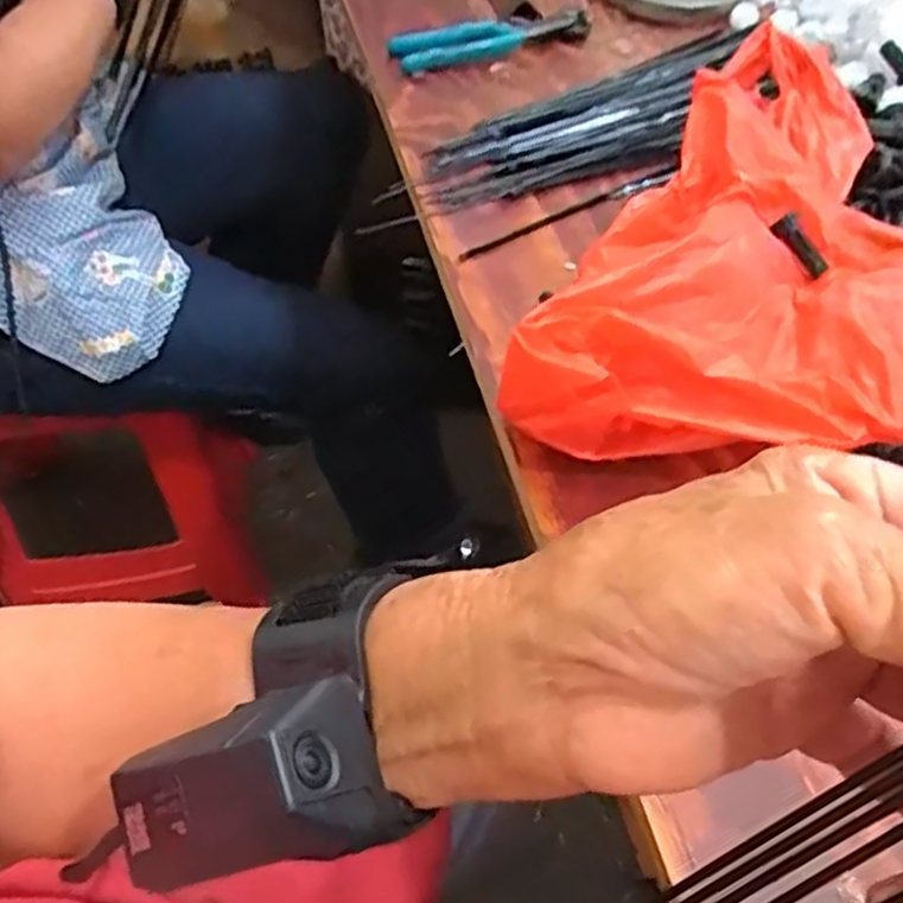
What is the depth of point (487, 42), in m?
0.659
